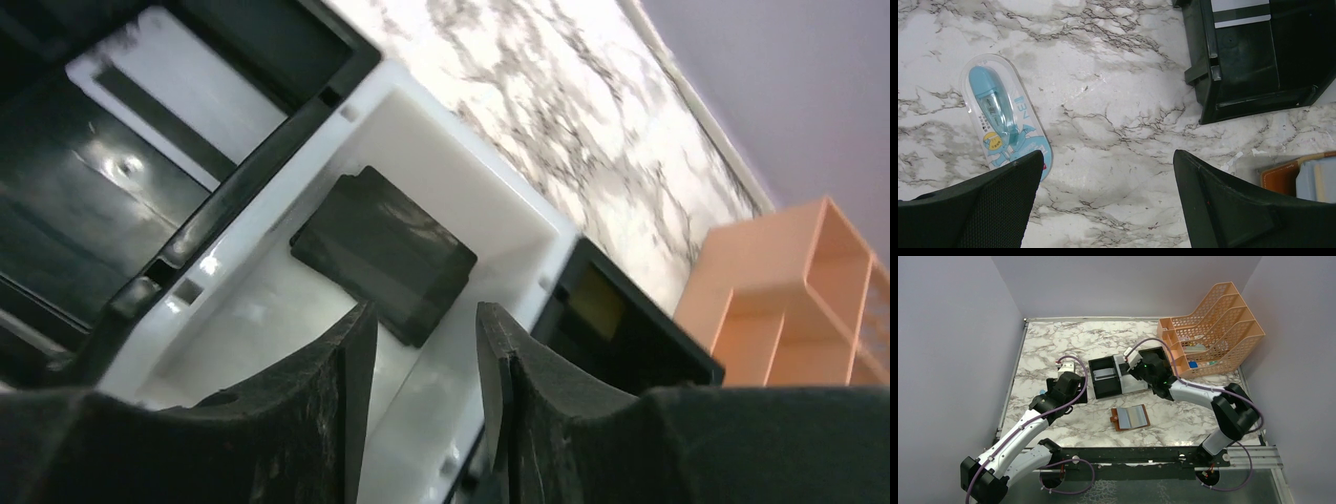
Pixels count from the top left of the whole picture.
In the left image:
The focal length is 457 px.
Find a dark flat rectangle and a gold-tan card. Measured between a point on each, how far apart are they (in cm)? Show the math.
Dark flat rectangle: at (383, 253), depth ~ 25.0 cm
Gold-tan card: at (597, 300), depth ~ 24.1 cm
Gap in the image plane ~ 11.7 cm
Depth gap = 25.0 - 24.1 = 0.9 cm
Total distance = sqrt(gap in the image plane**2 + depth gap**2) = sqrt(11.7**2 + 0.9**2) = 11.7 cm
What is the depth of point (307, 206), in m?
0.242
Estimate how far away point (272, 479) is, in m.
0.060
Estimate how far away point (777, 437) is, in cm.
3.2
